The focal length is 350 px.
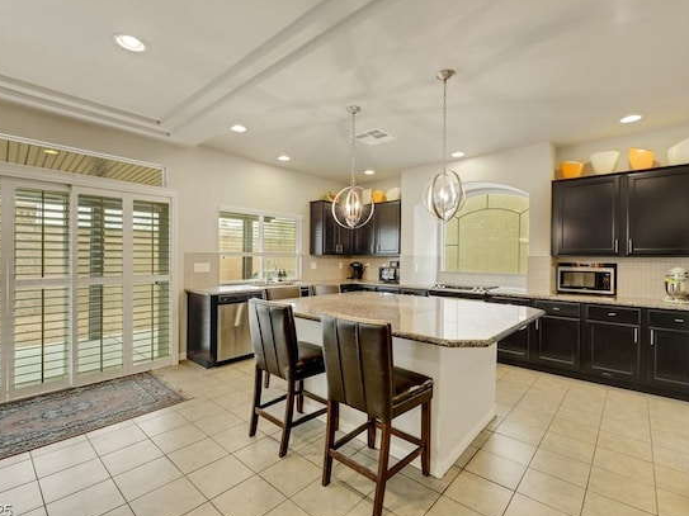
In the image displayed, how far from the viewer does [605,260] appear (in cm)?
404

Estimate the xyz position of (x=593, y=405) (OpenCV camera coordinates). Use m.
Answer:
(2.27, 1.34, 3.14)

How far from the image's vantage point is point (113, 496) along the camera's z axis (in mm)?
1952

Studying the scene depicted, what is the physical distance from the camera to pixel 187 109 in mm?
3311

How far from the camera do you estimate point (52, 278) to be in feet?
11.0

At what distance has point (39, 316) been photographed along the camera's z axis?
330cm

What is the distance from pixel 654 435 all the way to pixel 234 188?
5.10m

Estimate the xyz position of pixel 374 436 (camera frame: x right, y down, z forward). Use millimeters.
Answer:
(215, 1256, 2434)

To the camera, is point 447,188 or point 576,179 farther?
point 576,179

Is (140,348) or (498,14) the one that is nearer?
(498,14)

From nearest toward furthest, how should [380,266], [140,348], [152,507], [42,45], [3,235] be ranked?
[152,507] < [42,45] < [3,235] < [140,348] < [380,266]

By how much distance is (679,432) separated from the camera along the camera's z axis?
2.65 m

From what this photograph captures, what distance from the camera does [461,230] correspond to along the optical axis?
5462 mm

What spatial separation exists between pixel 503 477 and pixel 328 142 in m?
3.73

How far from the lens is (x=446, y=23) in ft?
6.83

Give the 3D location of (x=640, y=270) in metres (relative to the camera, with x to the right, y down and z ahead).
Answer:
(3.32, 0.14, 3.86)

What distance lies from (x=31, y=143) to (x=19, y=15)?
1605 mm

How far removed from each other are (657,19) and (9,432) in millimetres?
5198

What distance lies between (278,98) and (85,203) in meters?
2.28

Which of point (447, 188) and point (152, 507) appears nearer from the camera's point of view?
point (152, 507)

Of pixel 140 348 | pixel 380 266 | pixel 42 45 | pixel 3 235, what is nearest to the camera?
pixel 42 45

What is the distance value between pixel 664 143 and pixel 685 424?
283 cm

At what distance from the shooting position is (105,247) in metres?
3.67
